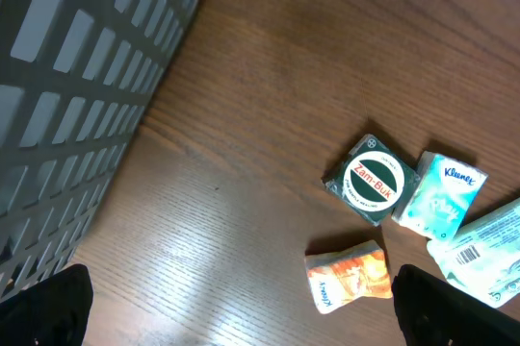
How far does the packet at (490, 259) sit from the gripper fingertips? (Unit: centimeters) A rough figure will do. Leave out the unit.
31
